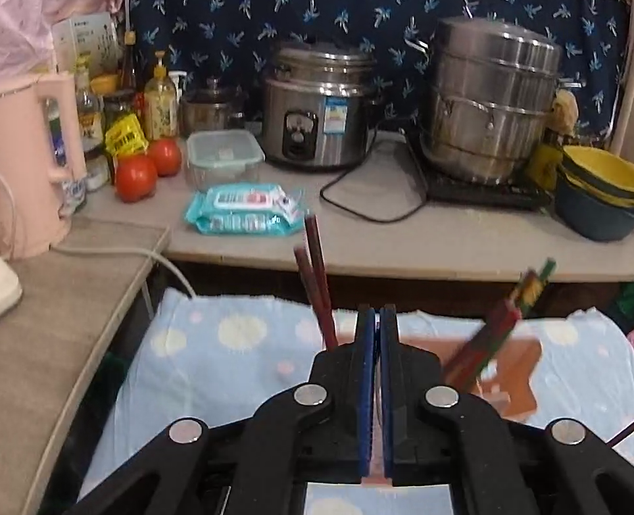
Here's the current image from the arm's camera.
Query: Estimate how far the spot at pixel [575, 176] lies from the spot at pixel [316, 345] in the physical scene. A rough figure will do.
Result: 61 cm
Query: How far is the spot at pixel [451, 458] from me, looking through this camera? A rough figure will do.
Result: 7 cm
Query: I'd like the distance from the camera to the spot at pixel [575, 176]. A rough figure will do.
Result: 68 cm
